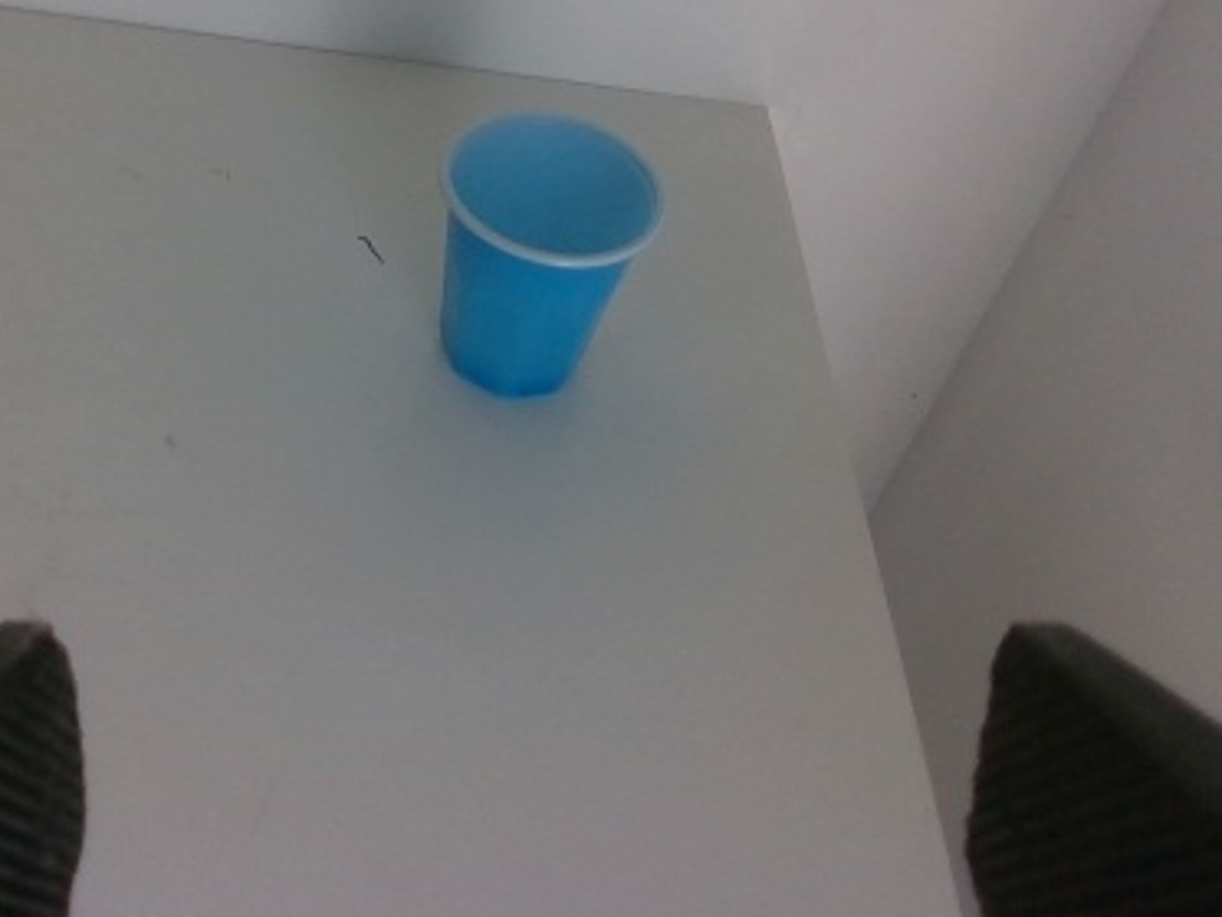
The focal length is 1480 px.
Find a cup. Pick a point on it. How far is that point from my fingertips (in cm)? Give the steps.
Where the fingertips would meet: pixel (543, 718), depth ≈ 11.9 cm
Cup: pixel (550, 188), depth ≈ 49.9 cm
Ahead = object depth - fingertip depth = 49.9 - 11.9 = 38.0 cm
Right of the fingertips ≈ 2.3 cm
Down from the fingertips ≈ -7.6 cm
Distance = sqrt(ahead^2 + right^2 + down^2) = sqrt(38.0^2 + 2.3^2 + (-7.6)^2) = 38.8 cm
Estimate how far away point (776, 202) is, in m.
0.610
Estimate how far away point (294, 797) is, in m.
0.396
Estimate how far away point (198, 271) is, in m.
0.528
